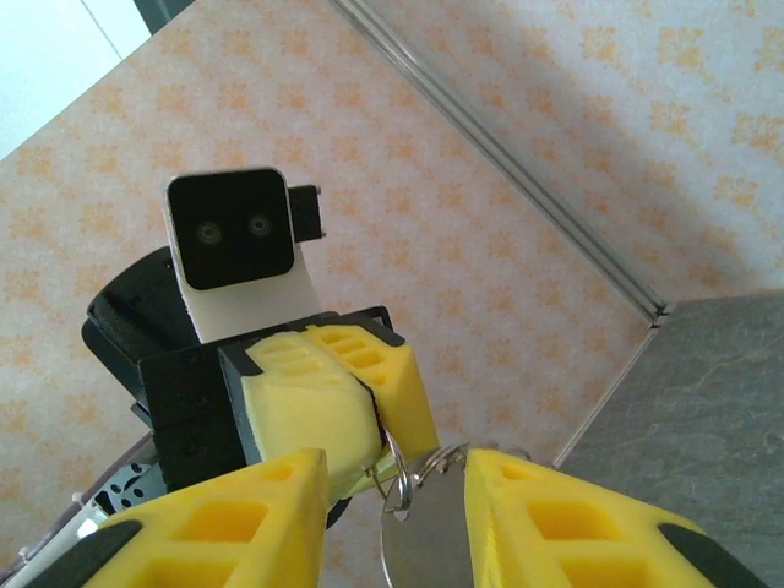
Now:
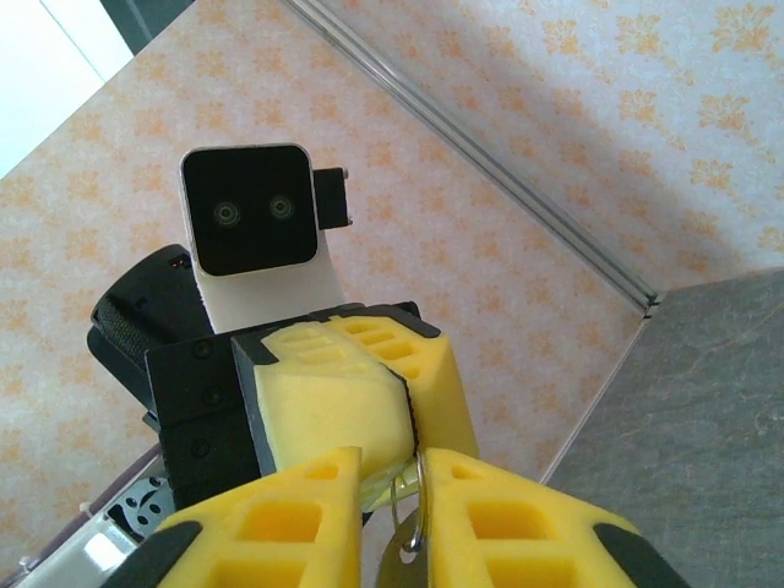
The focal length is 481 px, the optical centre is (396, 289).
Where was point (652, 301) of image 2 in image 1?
[660, 311]
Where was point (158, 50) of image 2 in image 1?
[184, 25]
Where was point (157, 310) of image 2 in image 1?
moved
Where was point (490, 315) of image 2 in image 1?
[500, 315]
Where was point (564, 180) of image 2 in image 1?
[584, 185]
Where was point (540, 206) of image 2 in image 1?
[557, 209]
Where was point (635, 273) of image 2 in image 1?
[645, 282]
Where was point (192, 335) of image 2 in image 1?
moved
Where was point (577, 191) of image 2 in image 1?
[596, 197]
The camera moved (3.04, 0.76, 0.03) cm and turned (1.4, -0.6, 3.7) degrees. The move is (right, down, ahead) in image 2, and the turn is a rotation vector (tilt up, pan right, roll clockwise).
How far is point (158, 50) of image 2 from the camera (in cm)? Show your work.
Same point in image 1: (184, 25)
Lens distortion: small
Corrected for the turn = (184, 25) rotated by (-1.4, 0.6, -3.7) degrees = (177, 55)
Disparity in x = 177 - 158 = 19 px
Pixels from centre = 177 - 396 = -219 px
Depth = (focal length * move right - pixels from centre * move ahead) / disparity = (481 * 3.04 - (-219) * 0.03) / 19 = (1462.24 - (-6.57)) / 19 = 1468.81 / 19 = 77.3 cm
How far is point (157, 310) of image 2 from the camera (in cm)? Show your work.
Same point in image 1: it moved, so can't triangulate
Depth by eye ≈ 21.9 cm
